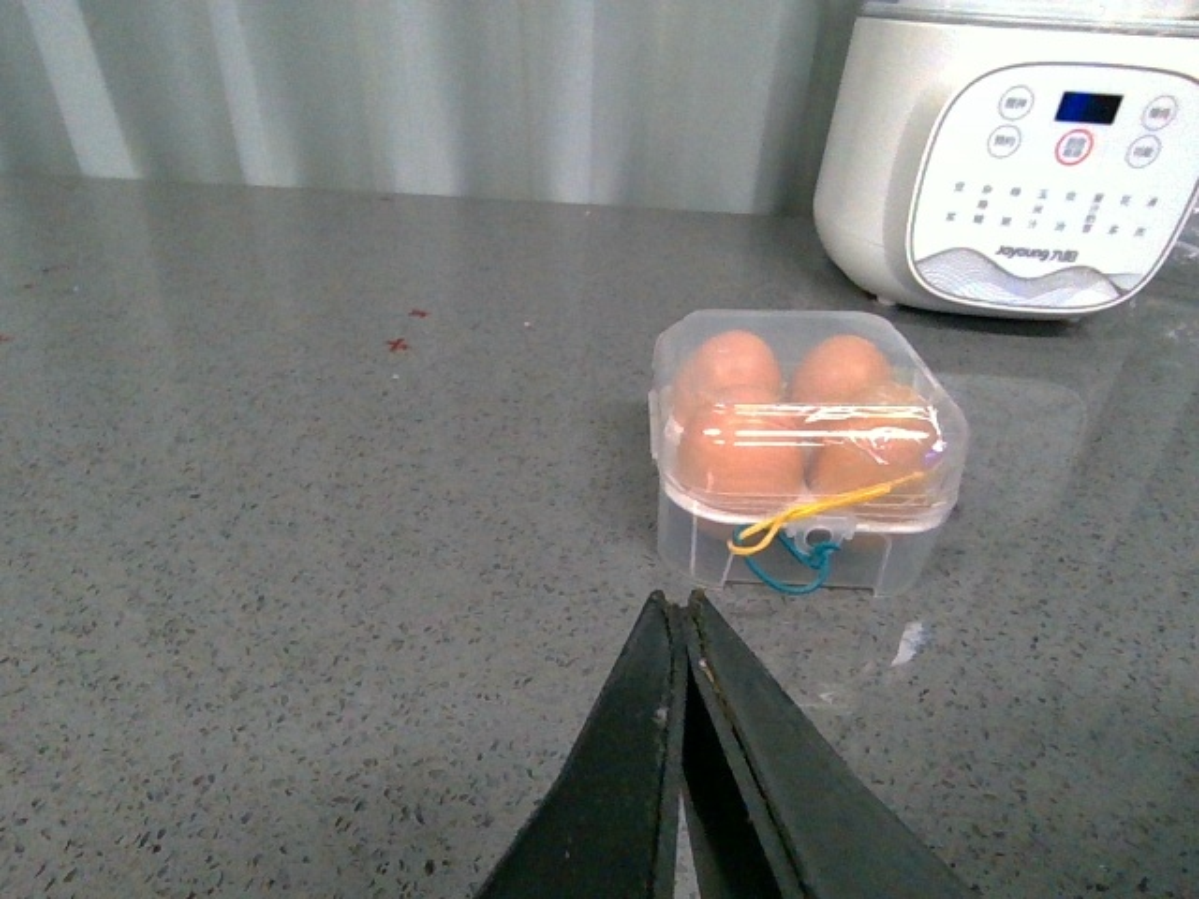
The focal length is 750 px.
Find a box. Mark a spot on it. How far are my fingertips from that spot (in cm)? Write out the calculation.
Where the fingertips would meet: at (664, 618), depth ≈ 10.2 cm
Box: at (810, 441), depth ≈ 23.8 cm
Forward = object depth - fingertip depth = 23.8 - 10.2 = 13.6 cm
Right of the fingertips ≈ 5.9 cm
Down from the fingertips ≈ -2.8 cm
Distance = √(forward² + right² + down²) = √(13.6² + 5.9² + (-2.8)²) = 15.1 cm
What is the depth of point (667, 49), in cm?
63.4
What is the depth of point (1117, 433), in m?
0.37
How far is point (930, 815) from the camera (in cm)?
18.6
